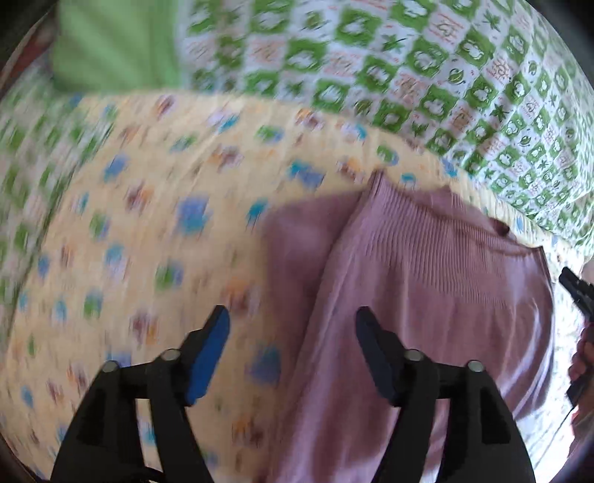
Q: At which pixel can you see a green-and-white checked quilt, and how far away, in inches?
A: <427, 74>, 7 inches
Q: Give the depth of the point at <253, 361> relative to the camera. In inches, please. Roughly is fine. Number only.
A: 7
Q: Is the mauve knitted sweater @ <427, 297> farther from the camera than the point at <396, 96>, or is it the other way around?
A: point at <396, 96>
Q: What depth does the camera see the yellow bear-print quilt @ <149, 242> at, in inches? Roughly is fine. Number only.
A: 7
